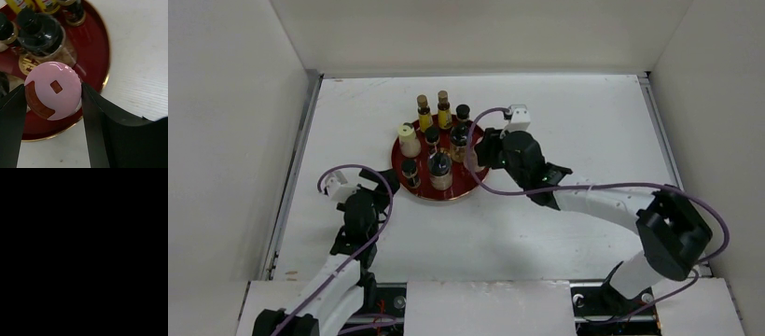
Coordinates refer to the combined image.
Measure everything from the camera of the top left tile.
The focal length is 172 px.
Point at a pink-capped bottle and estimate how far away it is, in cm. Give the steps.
Pixel: (55, 94)
Edge pixels: (50, 61), (56, 119)
Apparent size = √((56 - 50)² + (119 - 61)²) = 58 px
True size ≈ 4.6 cm
Depth = focal length × true size / apparent size = 172 × 4.6 / 58 = 13.6 cm
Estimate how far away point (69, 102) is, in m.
0.13
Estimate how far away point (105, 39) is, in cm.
29.6
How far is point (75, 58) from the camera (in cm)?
30.6
